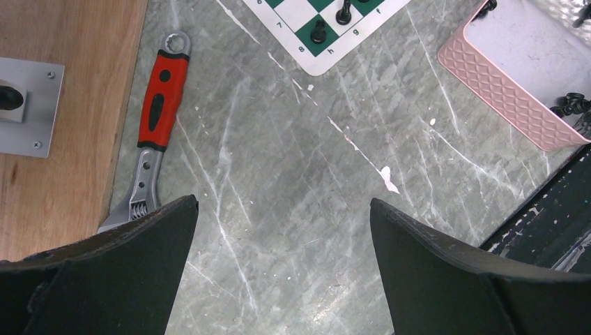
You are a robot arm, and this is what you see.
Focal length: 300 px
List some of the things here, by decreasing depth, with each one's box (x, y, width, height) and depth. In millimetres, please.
- green white chessboard: [243, 0, 167, 76]; 342 mm
- black chess piece: [336, 0, 15, 25]; 339 mm
- black chess piece: [310, 20, 16, 24]; 337 mm
- metal plate: [0, 57, 64, 101]; 315 mm
- pink plastic basket: [438, 0, 153, 151]; 312 mm
- wooden board: [0, 0, 147, 260]; 310 mm

